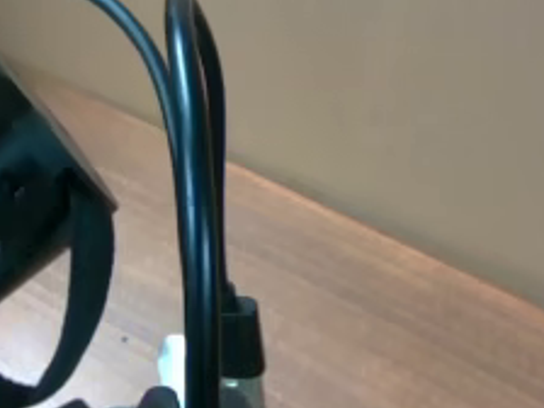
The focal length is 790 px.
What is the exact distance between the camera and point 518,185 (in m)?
0.696

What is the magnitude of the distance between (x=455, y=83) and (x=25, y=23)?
55.8cm

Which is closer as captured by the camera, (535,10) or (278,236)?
(535,10)

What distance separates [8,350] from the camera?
0.664m

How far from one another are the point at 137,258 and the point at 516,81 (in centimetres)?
37.4

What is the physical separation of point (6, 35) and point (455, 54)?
611 millimetres

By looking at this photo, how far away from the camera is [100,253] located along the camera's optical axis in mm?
198

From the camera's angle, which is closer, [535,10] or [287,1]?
[535,10]

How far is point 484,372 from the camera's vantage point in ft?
2.239

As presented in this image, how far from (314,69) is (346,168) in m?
0.110

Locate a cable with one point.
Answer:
(195, 139)

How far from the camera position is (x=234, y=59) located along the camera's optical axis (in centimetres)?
79.7

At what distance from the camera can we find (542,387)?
26.63 inches

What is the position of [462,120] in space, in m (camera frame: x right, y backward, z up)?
(0.162, -0.689, 0.073)

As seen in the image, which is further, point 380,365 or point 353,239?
point 353,239

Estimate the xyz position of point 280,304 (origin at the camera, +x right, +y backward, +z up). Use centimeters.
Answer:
(0.6, -72.4, -8.9)

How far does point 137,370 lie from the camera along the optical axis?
2.165 ft

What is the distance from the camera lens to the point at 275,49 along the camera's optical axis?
759mm
